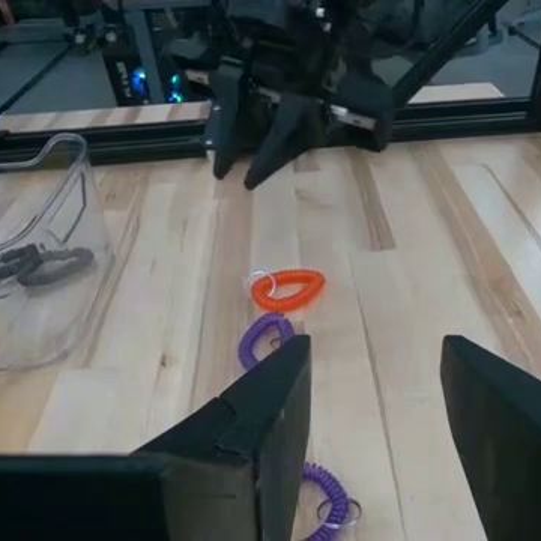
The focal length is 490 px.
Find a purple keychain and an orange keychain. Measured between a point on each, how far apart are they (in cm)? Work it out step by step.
Purple keychain: at (317, 474), depth ≈ 27.9 cm
Orange keychain: at (304, 277), depth ≈ 41.1 cm
Gap in the image plane ≈ 11.4 cm
Depth gap = 41.1 - 27.9 = 13.2 cm
Total distance = √(gap in the image plane² + depth gap²) = √(11.4² + 13.2²) = 17.4 cm
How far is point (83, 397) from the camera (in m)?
0.332
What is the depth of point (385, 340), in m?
0.362
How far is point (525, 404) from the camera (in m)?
0.072
